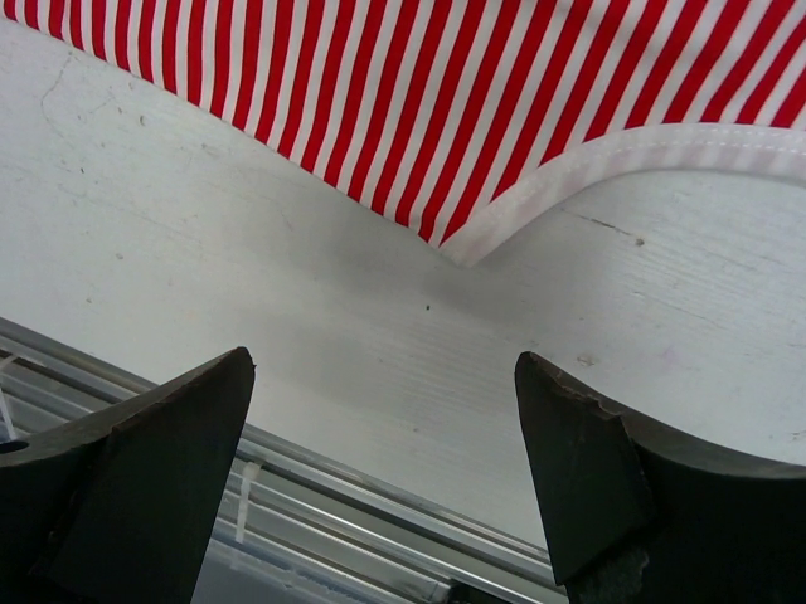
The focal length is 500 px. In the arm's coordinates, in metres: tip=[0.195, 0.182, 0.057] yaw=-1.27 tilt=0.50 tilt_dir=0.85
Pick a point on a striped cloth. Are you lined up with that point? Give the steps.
Striped cloth: pixel (457, 116)
Going straight down, the gripper lands at: (421, 300)
Gap right in the picture ≈ 0.010 m
Gap up in the picture ≈ 0.067 m
Picture right, in the arm's axes = (cos(yaw), sin(yaw)) = (cos(-1.27), sin(-1.27)) = (0.296, -0.955)
Picture up, in the arm's axes = (-sin(yaw), cos(yaw)) = (0.955, 0.296)
Move = gap right · picture right + gap up · picture up = 0.010 · (0.296, -0.955) + 0.067 · (0.955, 0.296) = (0.067, 0.010) m
New position = tip + move = (0.195, 0.182) + (0.067, 0.010) = (0.262, 0.192) m
Distance to move = √(0.067² + 0.010²) = 0.068 m
Lined up (within 0.02 m)? 0.068 ≥ 0.02, so no
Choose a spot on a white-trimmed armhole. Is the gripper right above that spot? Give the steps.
White-trimmed armhole: pixel (748, 150)
Going straight down, the gripper lands at: (421, 300)
Gap right in the picture ≈ 0.094 m
Gap up in the picture ≈ 0.061 m
Picture right, in the arm's axes = (cos(yaw), sin(yaw)) = (cos(-1.27), sin(-1.27)) = (0.296, -0.955)
Picture up, in the arm's axes = (-sin(yaw), cos(yaw)) = (0.955, 0.296)
Move = gap right · picture right + gap up · picture up = 0.094 · (0.296, -0.955) + 0.061 · (0.955, 0.296) = (0.086, -0.072) m
New position = tip + move = (0.195, 0.182) + (0.086, -0.072) = (0.281, 0.110) m
Distance to move = √(0.086² + (-0.072)²) = 0.112 m
Lined up (within 0.02 m)? 0.112 ≥ 0.02, so no
